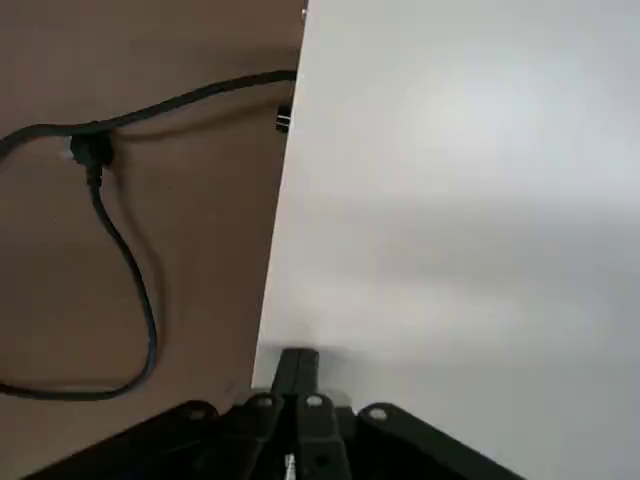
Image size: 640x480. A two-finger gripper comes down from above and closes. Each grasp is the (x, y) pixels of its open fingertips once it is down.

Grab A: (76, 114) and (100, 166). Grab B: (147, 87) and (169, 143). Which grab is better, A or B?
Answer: B

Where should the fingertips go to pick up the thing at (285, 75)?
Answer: [[172, 91], [182, 128]]

